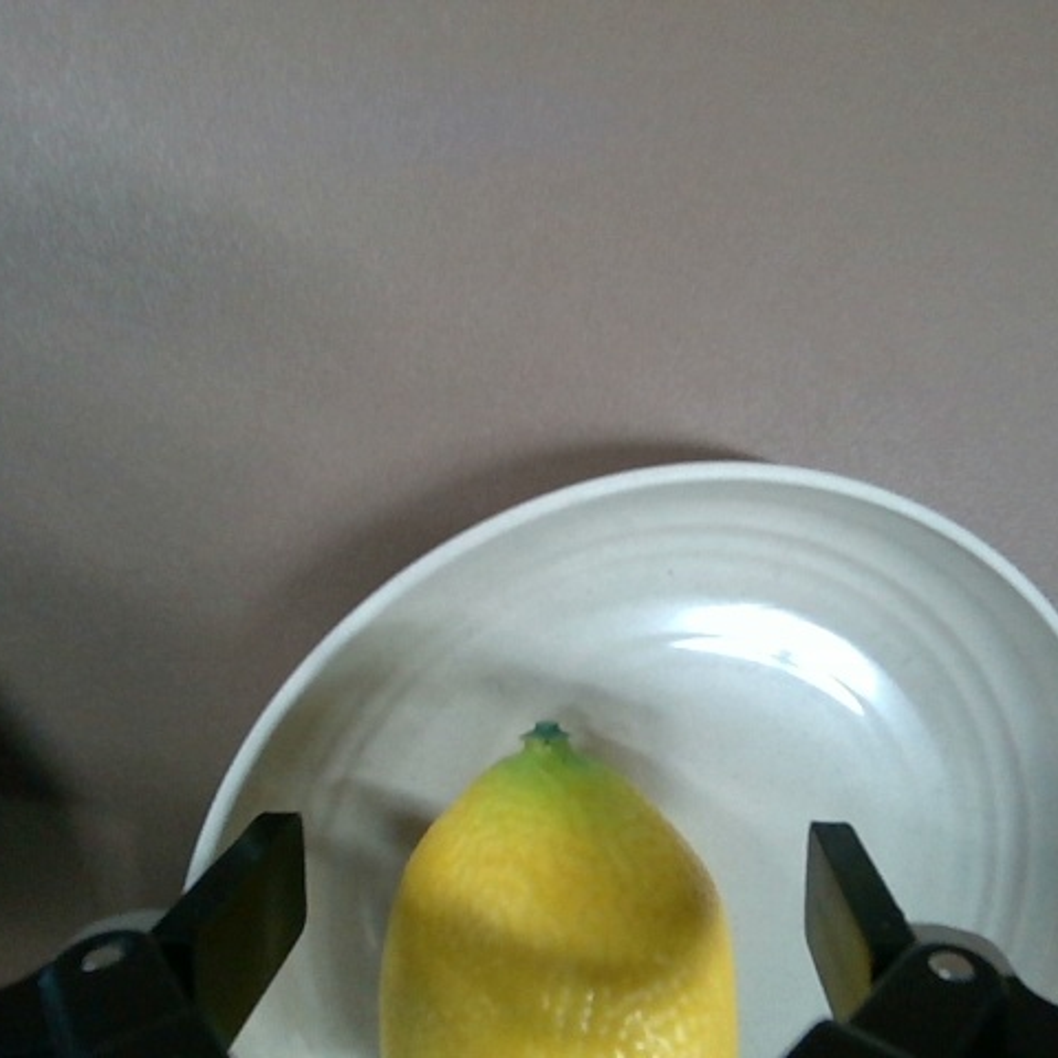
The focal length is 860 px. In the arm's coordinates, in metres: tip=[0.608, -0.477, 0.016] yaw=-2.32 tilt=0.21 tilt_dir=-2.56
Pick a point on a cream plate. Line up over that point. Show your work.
Cream plate: pixel (957, 660)
Going straight down, the gripper lands at: (557, 861)
Offset right in the picture ≈ 0.087 m
Offset up in the picture ≈ 0.032 m
Picture right, in the arm's axes = (cos(yaw), sin(yaw)) = (cos(-2.32), sin(-2.32)) = (-0.681, -0.732)
Picture up, in the arm's axes = (-sin(yaw), cos(yaw)) = (0.732, -0.681)
Move = offset right * picture right + offset up * picture up = 0.087 * (-0.681, -0.732) + 0.032 * (0.732, -0.681) = (-0.036, -0.085) m
Target = tip + move = (0.608, -0.477) + (-0.036, -0.085) = (0.572, -0.562) m
Length of the move = sqrt((-0.036)^2 + (-0.085)^2) = 0.092 m
Lined up before the move (within 0.02 m)? 0.092 >= 0.02, so no
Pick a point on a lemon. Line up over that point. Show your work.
Lemon: pixel (556, 904)
Going straight down, the gripper lands at: (557, 861)
Offset right in the picture ≈ -0.005 m
Offset up in the picture ≈ 0.011 m, ignoring height (the point only appears below the landing spot because of the viewpoint)
Picture right, in the arm's axes = (cos(yaw), sin(yaw)) = (cos(-2.32), sin(-2.32)) = (-0.681, -0.732)
Picture up, in the arm's axes = (-sin(yaw), cos(yaw)) = (0.732, -0.681)
Move = offset right * picture right + offset up * picture up = -0.005 * (-0.681, -0.732) + 0.011 * (0.732, -0.681) = (0.011, -0.004) m
Target = tip + move = (0.608, -0.477) + (0.011, -0.004) = (0.619, -0.481) m
Length of the move = sqrt(0.011^2 + (-0.004)^2) = 0.012 m
Lined up before the move (within 0.02 m)? 0.012 < 0.02, so yes
